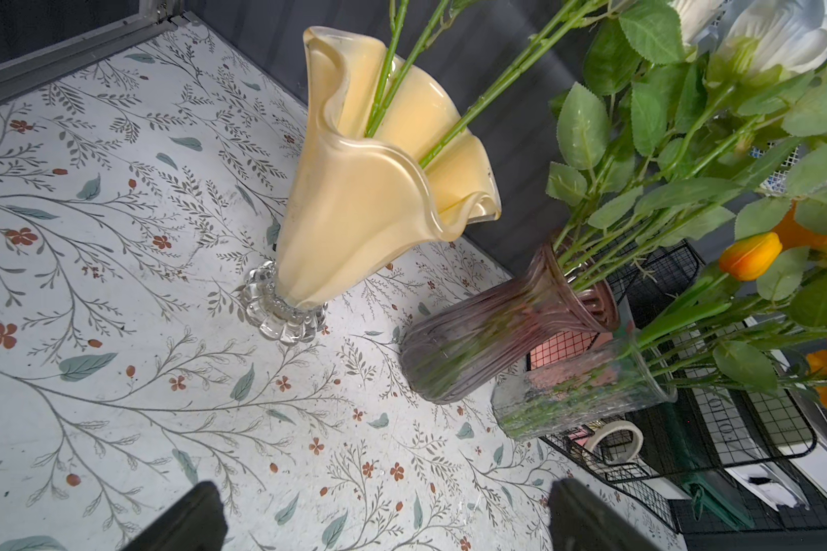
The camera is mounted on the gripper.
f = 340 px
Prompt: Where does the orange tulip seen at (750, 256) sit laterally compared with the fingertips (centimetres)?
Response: Right 34.7 cm.

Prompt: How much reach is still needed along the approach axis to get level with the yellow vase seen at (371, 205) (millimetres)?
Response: 137 mm.

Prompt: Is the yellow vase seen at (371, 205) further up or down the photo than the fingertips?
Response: Up.

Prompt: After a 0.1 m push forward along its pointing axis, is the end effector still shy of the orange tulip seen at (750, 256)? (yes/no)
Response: Yes.

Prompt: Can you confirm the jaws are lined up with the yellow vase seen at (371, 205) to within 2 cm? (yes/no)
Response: No.

